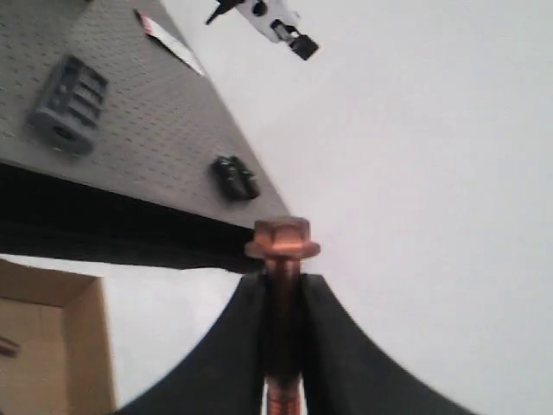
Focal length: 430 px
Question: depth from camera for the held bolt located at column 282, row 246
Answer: 10.5 cm.

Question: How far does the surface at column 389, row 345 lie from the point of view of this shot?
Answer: 75.0 cm.

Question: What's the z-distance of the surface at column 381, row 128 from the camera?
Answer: 84.4 cm.

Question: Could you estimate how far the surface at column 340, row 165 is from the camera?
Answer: 87.1 cm.

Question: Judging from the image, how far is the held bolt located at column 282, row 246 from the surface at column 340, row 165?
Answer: 78.0 cm.

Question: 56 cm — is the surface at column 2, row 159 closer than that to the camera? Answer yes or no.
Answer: Yes.

